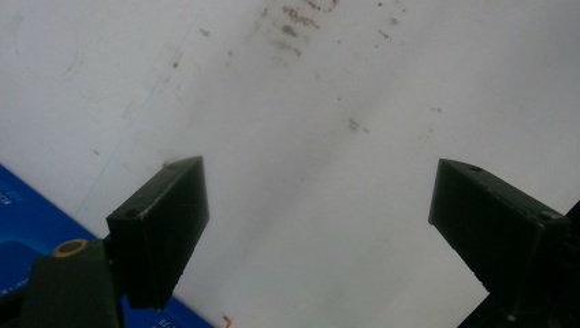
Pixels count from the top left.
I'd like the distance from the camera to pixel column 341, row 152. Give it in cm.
About 21.6 centimetres from the camera.
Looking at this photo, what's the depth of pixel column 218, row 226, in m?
Somewhere near 0.231 metres.
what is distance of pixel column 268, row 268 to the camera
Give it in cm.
I'd estimate 23.3 centimetres.
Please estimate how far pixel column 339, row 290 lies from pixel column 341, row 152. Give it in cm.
It comes to 10.8 centimetres.
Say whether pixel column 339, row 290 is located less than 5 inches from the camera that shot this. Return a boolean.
false
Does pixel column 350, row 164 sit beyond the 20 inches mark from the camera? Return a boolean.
false
